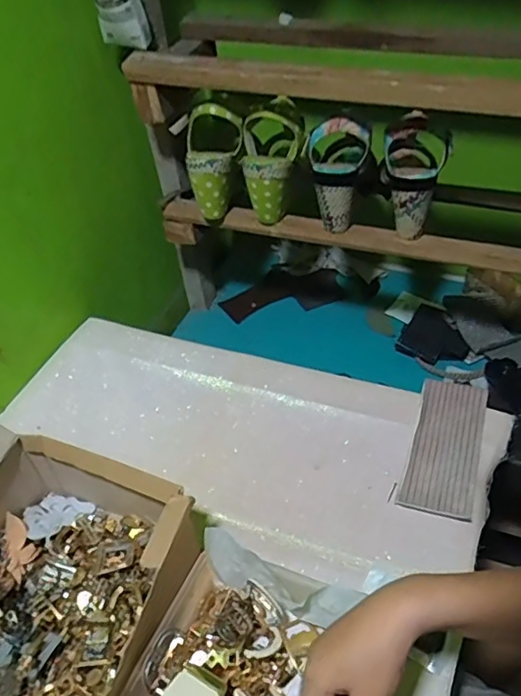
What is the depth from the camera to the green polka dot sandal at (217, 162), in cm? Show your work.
Edges: (216, 102), (207, 223)
Physical size across the line of sight ≈ 16.6 cm
Size in pixels = √((216 − 207)² + (223 − 102)²) = 121 px
Focal length ≈ 550 px
Distance = focal length × physical size / size in pixels = 550 × 16.6 / 121 = 75.5 cm
